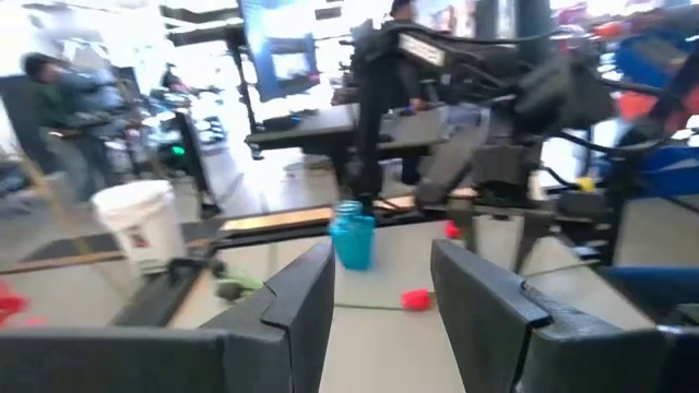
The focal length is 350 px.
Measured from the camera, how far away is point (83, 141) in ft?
12.005

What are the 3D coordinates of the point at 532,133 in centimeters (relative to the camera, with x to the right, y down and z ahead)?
(19.1, -7.1, 37.4)

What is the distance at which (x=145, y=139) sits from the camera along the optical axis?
13.824 ft

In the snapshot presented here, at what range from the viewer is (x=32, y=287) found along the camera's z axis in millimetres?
2497

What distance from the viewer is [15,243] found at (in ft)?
10.623

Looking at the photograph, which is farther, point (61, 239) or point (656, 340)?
point (61, 239)

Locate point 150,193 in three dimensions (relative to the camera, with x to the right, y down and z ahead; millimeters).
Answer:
(-1282, -40, 2229)

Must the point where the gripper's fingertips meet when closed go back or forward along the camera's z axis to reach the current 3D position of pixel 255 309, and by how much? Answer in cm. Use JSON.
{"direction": "back", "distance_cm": 4.6}

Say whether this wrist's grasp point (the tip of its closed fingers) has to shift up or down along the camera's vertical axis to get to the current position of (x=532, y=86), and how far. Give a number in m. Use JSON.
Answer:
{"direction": "up", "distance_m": 0.137}

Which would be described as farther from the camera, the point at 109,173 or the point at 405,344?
the point at 109,173

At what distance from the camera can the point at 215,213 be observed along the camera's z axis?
3332 mm

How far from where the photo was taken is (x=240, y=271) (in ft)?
2.354

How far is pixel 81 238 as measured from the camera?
122.48 inches

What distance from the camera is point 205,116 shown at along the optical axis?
17.483ft

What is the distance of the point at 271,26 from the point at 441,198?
1.176m

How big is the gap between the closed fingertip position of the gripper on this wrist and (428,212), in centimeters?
34.5

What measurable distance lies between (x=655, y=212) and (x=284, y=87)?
8.179 ft

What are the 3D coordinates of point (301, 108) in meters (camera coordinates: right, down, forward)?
(-0.222, -0.403, 1.557)

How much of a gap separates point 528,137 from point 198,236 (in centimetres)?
295.2

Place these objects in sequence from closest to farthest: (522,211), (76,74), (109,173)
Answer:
(522,211) → (76,74) → (109,173)

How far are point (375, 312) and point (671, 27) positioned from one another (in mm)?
3849

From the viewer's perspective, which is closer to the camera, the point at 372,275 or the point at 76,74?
the point at 372,275

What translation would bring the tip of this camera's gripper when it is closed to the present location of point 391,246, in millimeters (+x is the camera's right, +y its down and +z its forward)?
(71, 76, 623)

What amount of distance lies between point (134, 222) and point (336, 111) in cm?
154.7

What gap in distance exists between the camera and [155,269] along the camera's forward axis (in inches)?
96.00

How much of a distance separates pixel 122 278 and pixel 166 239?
454 millimetres

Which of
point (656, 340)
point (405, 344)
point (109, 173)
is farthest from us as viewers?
point (109, 173)
